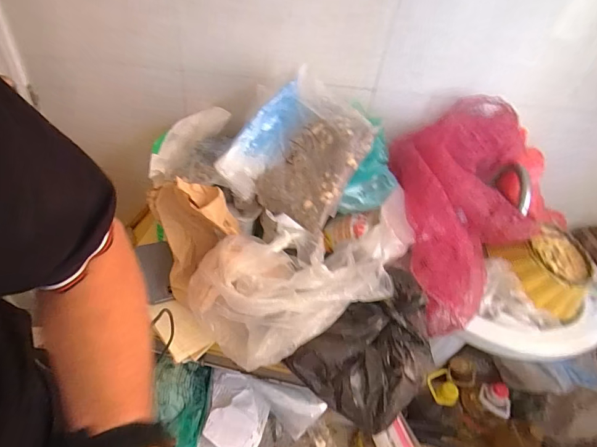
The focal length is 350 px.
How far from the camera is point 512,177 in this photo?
84.7cm

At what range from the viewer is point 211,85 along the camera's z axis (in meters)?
0.820

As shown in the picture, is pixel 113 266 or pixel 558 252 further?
pixel 558 252

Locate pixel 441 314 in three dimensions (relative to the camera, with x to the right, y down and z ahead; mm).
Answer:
(305, 197, 779)

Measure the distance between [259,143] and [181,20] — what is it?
359mm

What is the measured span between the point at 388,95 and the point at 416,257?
1.238ft

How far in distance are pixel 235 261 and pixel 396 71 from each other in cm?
55.1

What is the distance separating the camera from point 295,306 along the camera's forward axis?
0.583 m

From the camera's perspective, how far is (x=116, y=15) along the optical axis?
75.7cm

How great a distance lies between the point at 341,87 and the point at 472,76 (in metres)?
0.276

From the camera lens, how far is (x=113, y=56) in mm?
793

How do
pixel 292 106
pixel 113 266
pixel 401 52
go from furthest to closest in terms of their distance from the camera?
1. pixel 401 52
2. pixel 292 106
3. pixel 113 266

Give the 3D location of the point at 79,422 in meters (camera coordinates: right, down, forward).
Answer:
(-0.156, 0.142, 0.242)

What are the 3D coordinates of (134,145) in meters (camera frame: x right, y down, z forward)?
(-0.456, -0.215, 0.948)

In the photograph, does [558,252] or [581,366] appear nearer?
[558,252]

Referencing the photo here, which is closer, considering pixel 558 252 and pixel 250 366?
pixel 250 366

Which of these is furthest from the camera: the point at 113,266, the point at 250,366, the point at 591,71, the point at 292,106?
the point at 591,71

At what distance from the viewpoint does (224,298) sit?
0.595 metres

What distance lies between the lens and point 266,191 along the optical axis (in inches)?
25.10

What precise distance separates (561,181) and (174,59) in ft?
3.344

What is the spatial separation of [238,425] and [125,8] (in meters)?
0.955

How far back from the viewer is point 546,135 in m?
0.886

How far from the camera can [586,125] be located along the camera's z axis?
2.970 ft
